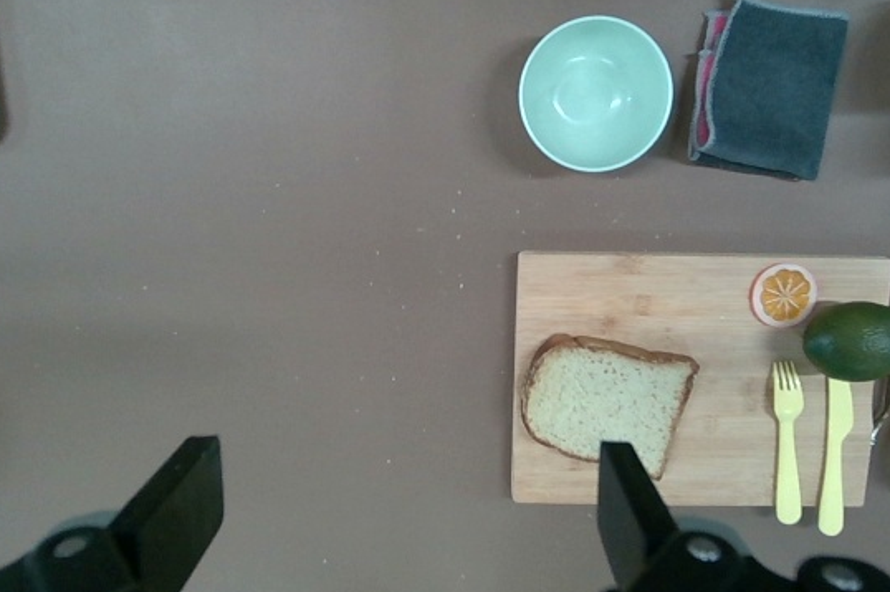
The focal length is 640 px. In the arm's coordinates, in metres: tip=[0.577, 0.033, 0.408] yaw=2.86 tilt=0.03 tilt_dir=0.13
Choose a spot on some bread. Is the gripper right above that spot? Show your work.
Bread: pixel (593, 392)
Spot straight below the gripper: (455, 230)
Error right in the picture ≈ 0.119 m
Error up in the picture ≈ -0.139 m
Picture right, in the arm's axes = (cos(yaw), sin(yaw)) = (cos(2.86), sin(2.86)) = (-0.961, 0.278)
Picture up, in the arm's axes = (-sin(yaw), cos(yaw)) = (-0.278, -0.961)
Move = error right × picture right + error up × picture up = 0.119 × (-0.961, 0.278) + (-0.139) × (-0.278, -0.961) = (-0.076, 0.167) m
Goal = tip + move = (0.577, 0.033) + (-0.076, 0.167) = (0.501, 0.200) m
Distance to move = √((-0.076)² + 0.167²) = 0.183 m
Lined up (within 0.02 m)? 0.183 ≥ 0.02, so no
